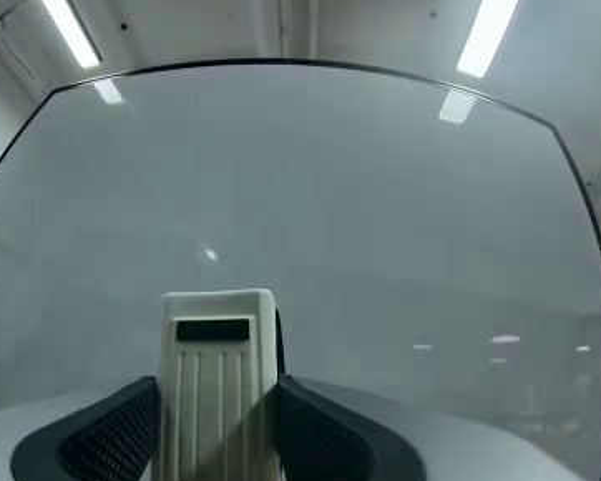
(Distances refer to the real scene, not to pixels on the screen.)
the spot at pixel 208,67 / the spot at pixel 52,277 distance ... 457 mm
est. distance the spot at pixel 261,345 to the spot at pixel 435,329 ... 203 mm
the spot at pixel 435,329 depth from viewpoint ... 231 mm
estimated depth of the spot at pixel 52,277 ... 209 mm
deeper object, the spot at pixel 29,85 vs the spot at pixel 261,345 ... the spot at pixel 29,85
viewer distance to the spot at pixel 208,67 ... 410 mm
